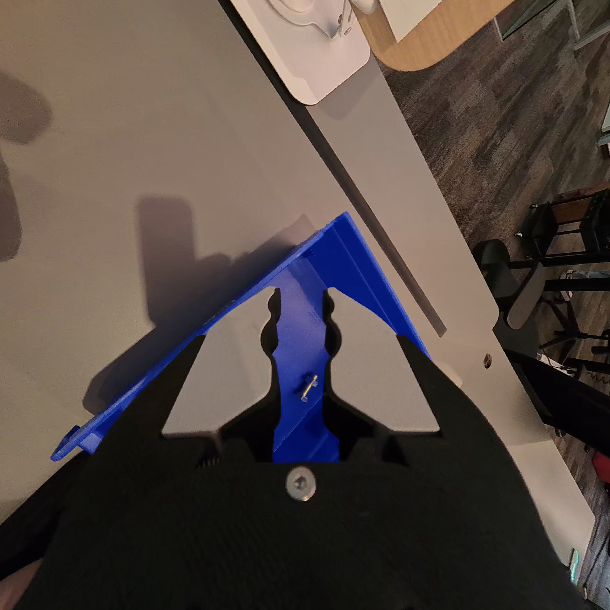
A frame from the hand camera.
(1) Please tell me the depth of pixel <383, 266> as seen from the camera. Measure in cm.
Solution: I'd say 40.5 centimetres.
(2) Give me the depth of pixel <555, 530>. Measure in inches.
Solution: That's 34.0 inches.
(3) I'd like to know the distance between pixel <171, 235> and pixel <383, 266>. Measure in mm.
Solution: 298 millimetres
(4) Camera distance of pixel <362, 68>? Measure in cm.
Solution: Its depth is about 36.7 centimetres.
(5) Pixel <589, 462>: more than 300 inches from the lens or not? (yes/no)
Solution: No.
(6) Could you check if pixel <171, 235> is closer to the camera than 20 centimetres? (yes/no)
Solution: No.
